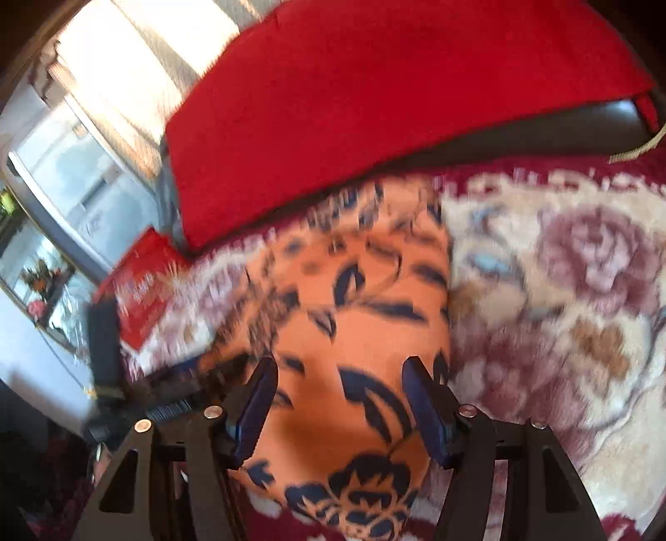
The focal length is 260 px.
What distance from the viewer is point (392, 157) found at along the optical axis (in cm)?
38.2

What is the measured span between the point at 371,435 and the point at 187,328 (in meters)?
0.426

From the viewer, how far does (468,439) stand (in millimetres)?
61

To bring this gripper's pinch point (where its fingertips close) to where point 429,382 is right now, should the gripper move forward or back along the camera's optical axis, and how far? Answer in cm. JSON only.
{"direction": "back", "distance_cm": 3.7}

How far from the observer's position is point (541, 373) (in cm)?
11.5

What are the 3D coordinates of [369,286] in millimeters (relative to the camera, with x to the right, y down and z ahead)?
(21, -4, 164)

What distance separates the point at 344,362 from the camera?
13.6 cm

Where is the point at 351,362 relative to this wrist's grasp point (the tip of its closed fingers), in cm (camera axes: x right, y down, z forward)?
(0.6, 0.1, 0.6)

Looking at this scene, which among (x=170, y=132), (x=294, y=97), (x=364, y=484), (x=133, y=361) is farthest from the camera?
(x=170, y=132)

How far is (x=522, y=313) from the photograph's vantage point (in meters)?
0.146

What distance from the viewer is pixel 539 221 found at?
0.585 ft

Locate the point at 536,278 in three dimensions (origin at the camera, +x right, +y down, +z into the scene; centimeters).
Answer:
(15.3, -1.1, 15.3)

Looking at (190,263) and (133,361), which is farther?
(190,263)

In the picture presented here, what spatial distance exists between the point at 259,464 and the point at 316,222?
0.219m

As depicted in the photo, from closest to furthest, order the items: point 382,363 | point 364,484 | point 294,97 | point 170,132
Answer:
point 364,484 → point 382,363 → point 294,97 → point 170,132

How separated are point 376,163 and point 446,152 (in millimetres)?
123

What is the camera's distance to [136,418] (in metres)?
0.130

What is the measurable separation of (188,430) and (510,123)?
1.542 feet

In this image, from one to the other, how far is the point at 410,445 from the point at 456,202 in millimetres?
253

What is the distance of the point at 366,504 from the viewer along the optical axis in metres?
0.093

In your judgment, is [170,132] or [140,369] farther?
[170,132]

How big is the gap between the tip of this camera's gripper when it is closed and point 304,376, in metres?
0.026

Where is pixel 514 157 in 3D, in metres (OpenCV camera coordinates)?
(0.251, -0.192, 0.260)

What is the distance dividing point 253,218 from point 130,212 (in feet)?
3.416

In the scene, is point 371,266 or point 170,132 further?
point 170,132

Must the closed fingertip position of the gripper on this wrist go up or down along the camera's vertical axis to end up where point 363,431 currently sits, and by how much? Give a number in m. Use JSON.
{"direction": "down", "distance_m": 0.031}

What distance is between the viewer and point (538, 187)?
7.95 inches
